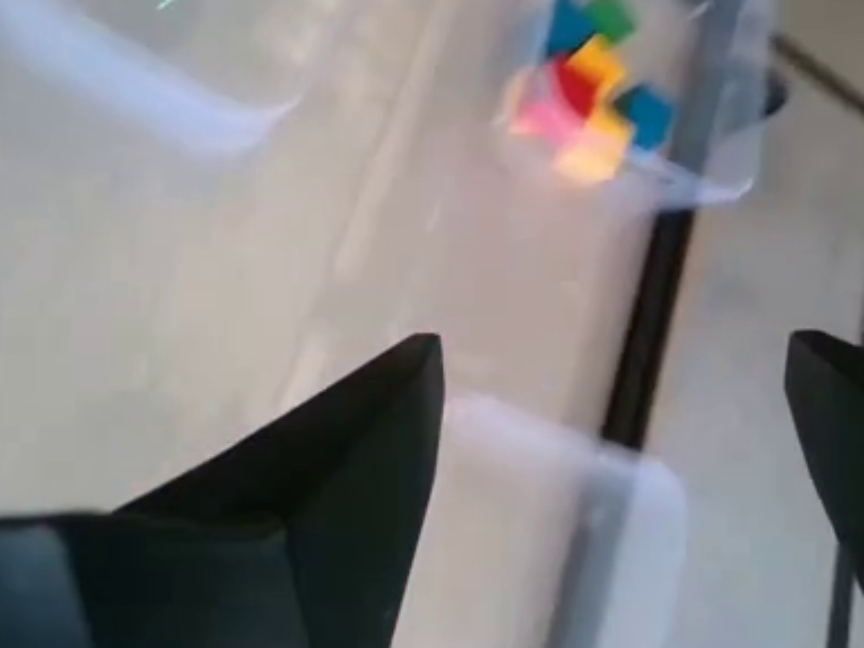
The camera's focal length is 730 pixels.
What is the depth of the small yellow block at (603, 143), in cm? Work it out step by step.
Real span ~ 4.9 cm
Opposite edges: (574, 181), (623, 119)
Span in pixels = sqrt((623 - 574)**2 + (181 - 119)**2) = 79 px
Depth = focal length * real span / span in pixels = 730 * 4.9 / 79 = 45.3 cm
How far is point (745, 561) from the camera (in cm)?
150.2
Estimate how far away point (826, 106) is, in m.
1.942
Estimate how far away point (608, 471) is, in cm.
35.6
